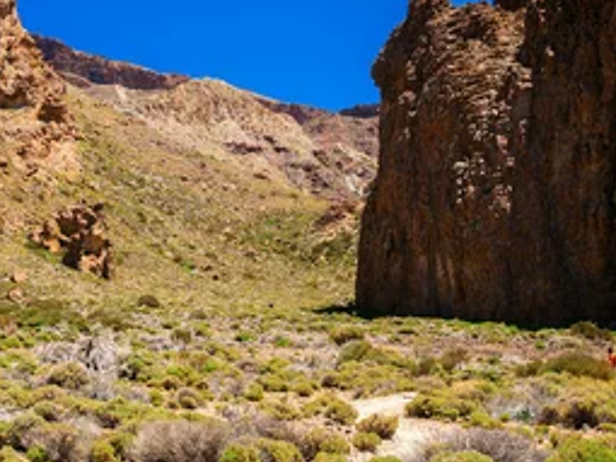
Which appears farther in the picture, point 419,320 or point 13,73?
point 13,73

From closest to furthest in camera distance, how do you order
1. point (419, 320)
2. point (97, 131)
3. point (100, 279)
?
1. point (419, 320)
2. point (100, 279)
3. point (97, 131)

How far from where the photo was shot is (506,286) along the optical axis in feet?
115

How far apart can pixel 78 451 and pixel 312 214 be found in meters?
69.6

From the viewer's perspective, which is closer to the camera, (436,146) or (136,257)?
(436,146)

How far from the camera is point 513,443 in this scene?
10.6 meters

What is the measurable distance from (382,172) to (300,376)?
975 inches

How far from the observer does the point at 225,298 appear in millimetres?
50373

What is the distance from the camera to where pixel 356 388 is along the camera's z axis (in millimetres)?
18177

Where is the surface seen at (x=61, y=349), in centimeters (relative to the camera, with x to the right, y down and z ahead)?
(-640, 308, 1888)

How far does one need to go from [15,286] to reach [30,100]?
26.3 m

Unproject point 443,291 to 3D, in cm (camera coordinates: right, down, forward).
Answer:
(635, 298, 3790)

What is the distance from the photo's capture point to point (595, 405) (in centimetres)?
1455

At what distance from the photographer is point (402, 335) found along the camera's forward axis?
3048 centimetres

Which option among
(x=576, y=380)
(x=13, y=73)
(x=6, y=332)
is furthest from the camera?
(x=13, y=73)

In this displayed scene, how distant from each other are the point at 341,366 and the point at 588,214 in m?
16.9

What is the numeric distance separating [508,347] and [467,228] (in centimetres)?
980

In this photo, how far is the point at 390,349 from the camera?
2547cm

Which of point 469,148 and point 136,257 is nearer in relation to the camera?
point 469,148

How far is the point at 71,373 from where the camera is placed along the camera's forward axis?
1473cm

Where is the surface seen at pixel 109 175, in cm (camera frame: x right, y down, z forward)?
(-1767, -495, 6606)

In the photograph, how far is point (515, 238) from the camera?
1386 inches

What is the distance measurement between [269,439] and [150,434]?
77.4 inches
